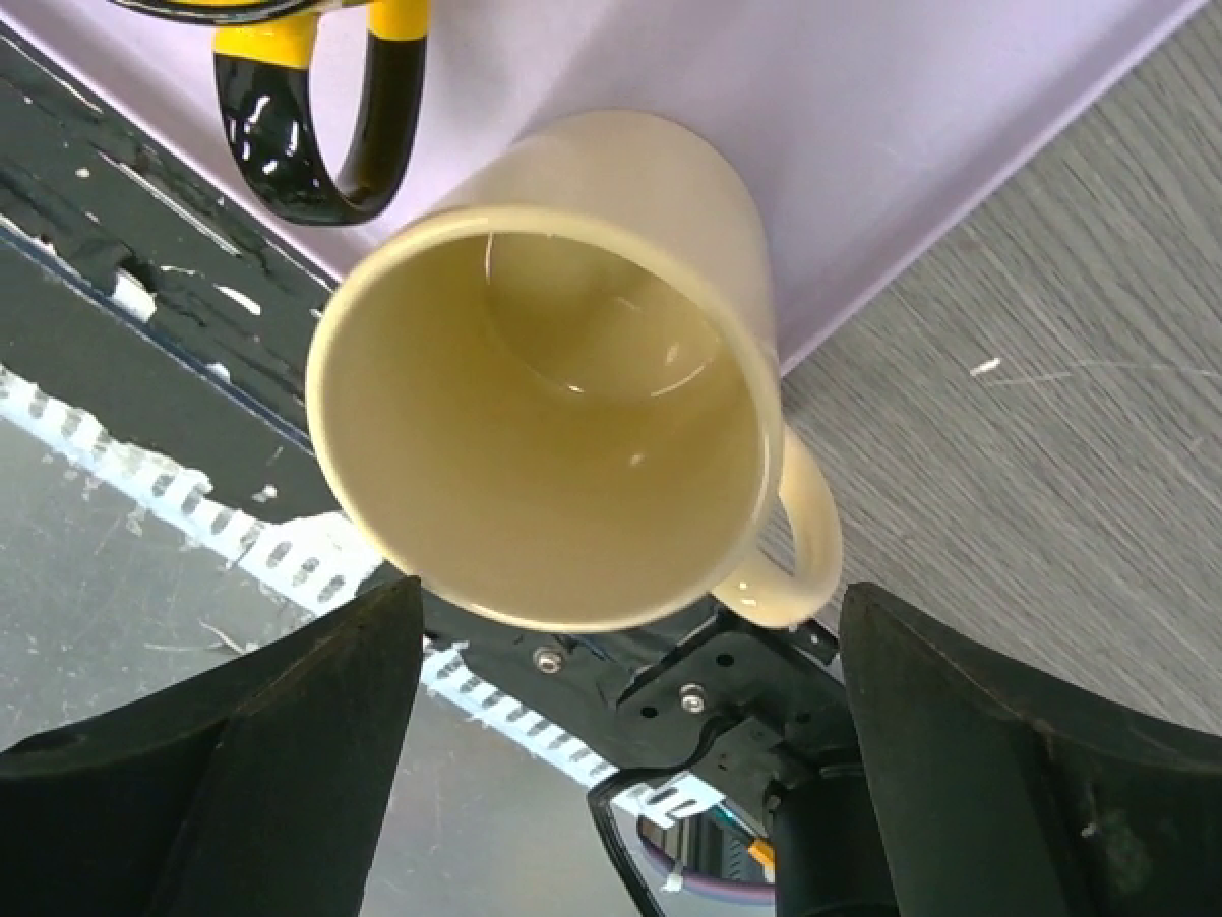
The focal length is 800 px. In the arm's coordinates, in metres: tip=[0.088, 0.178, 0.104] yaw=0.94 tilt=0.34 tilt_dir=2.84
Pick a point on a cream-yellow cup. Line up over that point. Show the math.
Cream-yellow cup: at (550, 428)
Spot straight below the gripper: (637, 545)
Gap right in the image ≈ -0.029 m
Gap up in the image ≈ 0.000 m
Image right, in the arm's axes = (cos(yaw), sin(yaw)) = (cos(0.94), sin(0.94)) = (0.590, 0.808)
Image up, in the arm's axes = (-sin(yaw), cos(yaw)) = (-0.808, 0.590)
Move = gap right * image right + gap up * image up = -0.029 * (0.590, 0.808) + 0.000 * (-0.808, 0.590) = (-0.017, -0.023) m
Target = tip + move = (0.088, 0.178) + (-0.017, -0.023) = (0.071, 0.155) m
Length of the move = sqrt((-0.017)^2 + (-0.023)^2) = 0.029 m
Lined up already (within 0.02 m)? 0.029 >= 0.02, so no
